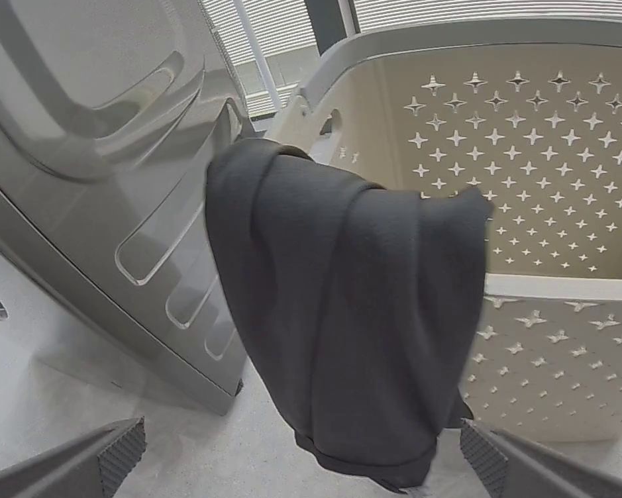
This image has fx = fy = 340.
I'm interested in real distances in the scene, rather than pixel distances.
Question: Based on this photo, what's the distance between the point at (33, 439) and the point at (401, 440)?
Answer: roughly 707 mm

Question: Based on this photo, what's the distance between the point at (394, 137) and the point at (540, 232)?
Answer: roughly 230 mm

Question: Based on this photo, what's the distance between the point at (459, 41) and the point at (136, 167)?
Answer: roughly 317 mm

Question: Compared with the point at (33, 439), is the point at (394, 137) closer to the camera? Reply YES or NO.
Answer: YES

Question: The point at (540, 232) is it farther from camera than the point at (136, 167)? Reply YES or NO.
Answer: YES

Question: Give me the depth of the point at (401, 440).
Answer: roughly 186 mm

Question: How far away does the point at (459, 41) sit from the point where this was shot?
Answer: roughly 268 mm

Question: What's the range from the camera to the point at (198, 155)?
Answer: roughly 382 mm

